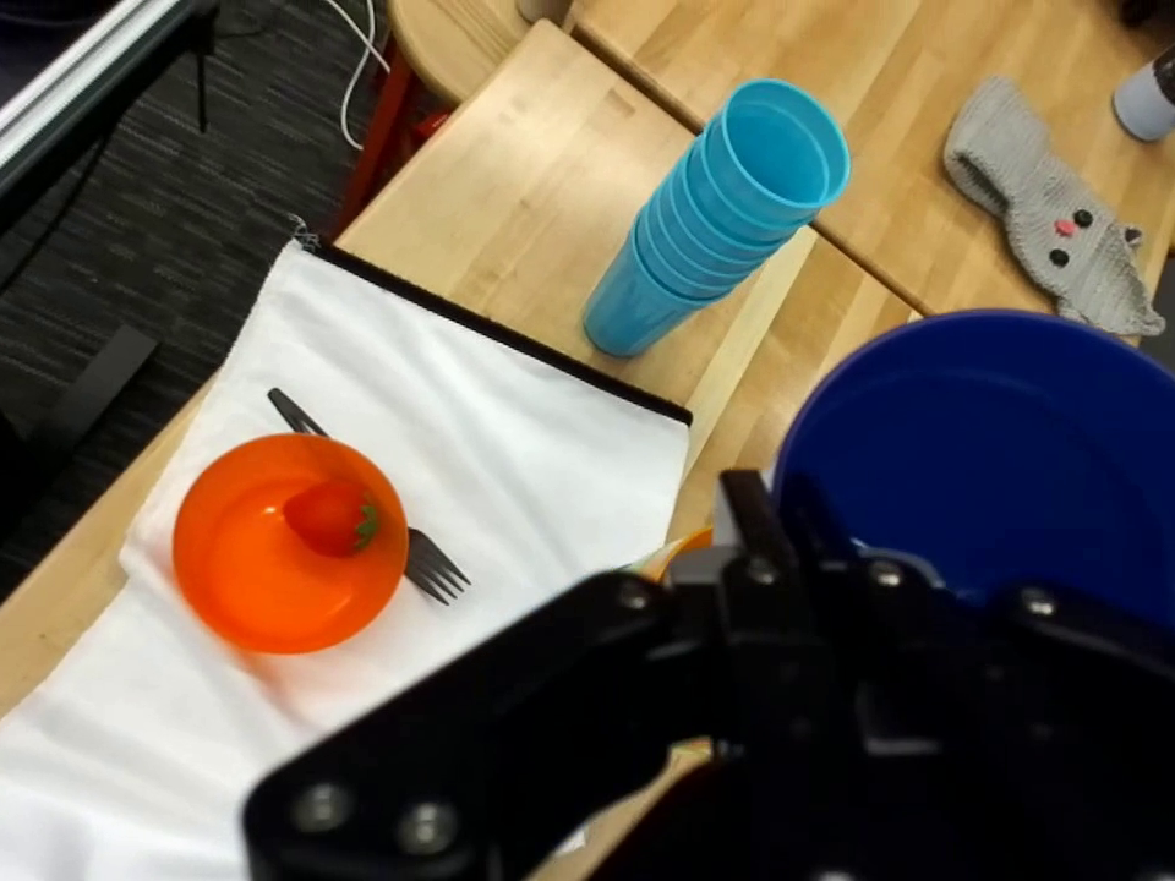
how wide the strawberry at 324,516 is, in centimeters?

4

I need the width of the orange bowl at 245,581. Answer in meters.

0.12

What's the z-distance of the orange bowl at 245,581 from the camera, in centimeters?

50

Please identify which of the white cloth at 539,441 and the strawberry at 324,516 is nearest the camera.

strawberry

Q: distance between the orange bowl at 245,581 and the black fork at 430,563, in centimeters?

10

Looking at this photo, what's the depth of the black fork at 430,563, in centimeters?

54

